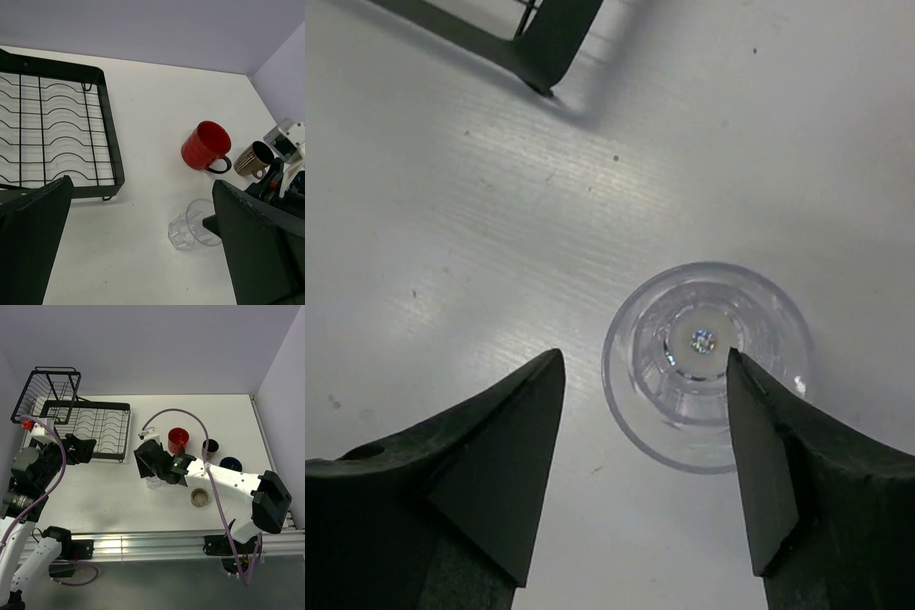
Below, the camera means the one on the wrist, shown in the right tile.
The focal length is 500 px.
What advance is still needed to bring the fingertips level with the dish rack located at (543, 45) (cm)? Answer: That'd be 15.1 cm.
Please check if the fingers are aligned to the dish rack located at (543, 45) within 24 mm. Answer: nope
